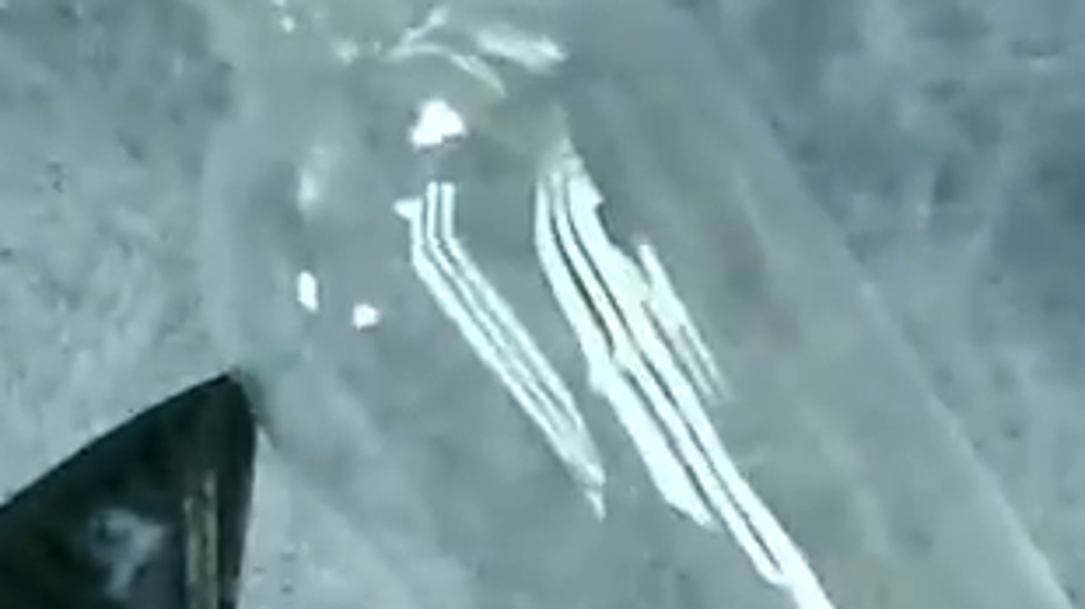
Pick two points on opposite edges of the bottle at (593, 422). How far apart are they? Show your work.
Actual span ≈ 4.9 cm
Opposite edges: (378, 563), (850, 255)
Apparent span = √((850 - 378)² + (563 - 255)²) = 564 px
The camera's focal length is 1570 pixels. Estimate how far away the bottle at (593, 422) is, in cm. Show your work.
Depth = focal length · actual span / apparent span = 1570 · 4.9 / 564 = 13.6 cm
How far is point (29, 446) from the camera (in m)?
0.153
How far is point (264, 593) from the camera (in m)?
0.148
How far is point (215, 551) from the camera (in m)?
0.115
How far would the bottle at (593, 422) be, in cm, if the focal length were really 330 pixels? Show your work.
Depth = focal length · actual span / apparent span = 330 · 4.9 / 564 = 2.9 cm
